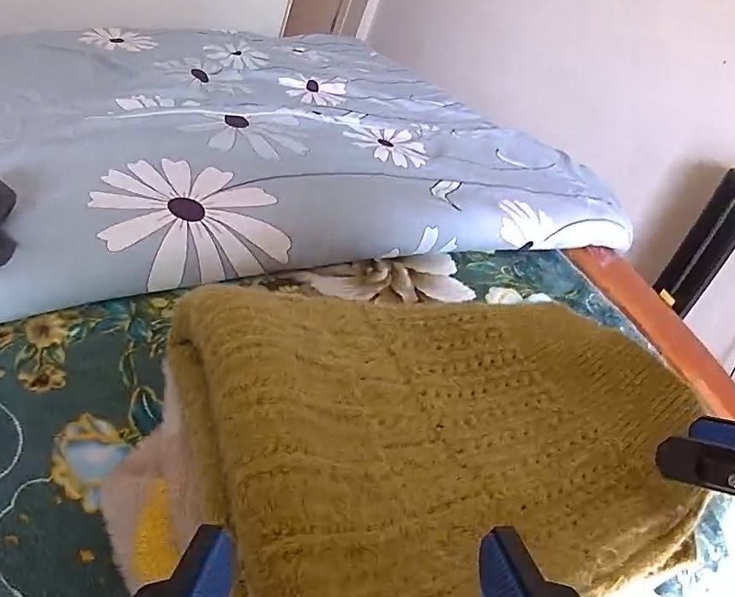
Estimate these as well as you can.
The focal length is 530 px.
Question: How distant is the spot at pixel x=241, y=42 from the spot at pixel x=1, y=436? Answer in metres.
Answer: That's roughly 1.174 metres.

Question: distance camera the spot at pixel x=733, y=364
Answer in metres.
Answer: 1.484 metres.

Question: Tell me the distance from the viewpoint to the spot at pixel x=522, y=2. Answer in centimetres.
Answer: 206.9 centimetres, roughly.

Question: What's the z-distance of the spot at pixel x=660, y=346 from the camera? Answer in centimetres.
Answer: That's 71.5 centimetres.

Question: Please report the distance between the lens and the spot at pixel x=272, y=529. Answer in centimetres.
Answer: 14.8 centimetres or so.

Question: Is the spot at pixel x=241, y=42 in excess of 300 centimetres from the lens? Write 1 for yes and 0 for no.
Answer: 0

